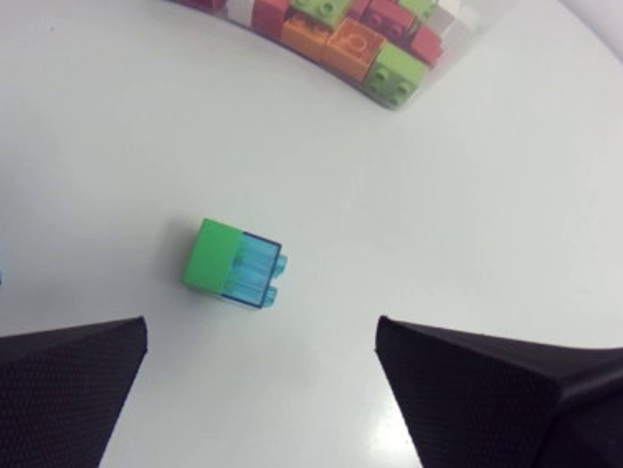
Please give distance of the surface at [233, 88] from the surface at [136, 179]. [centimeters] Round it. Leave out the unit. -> 8
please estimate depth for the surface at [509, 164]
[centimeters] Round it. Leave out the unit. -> 26
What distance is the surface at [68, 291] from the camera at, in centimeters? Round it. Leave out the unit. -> 17
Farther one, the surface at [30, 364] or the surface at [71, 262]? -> surface at [71, 262]
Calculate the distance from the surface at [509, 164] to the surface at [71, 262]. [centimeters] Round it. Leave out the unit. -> 30
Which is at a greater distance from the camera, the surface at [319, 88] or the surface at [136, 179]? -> surface at [319, 88]
